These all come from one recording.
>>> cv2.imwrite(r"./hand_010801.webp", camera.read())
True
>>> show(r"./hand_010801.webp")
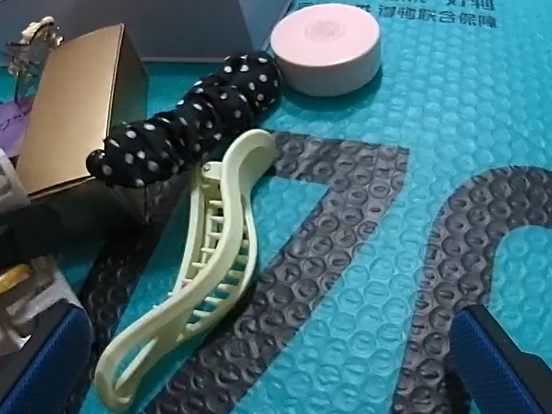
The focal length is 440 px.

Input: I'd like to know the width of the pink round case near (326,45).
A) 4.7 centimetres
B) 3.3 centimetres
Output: A
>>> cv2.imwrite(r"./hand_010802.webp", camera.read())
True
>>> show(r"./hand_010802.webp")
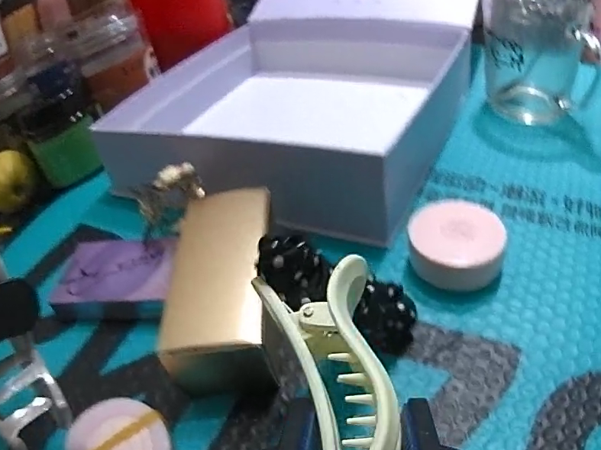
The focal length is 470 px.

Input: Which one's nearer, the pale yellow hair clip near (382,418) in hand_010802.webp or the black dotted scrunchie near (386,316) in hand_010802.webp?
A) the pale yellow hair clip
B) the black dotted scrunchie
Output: A
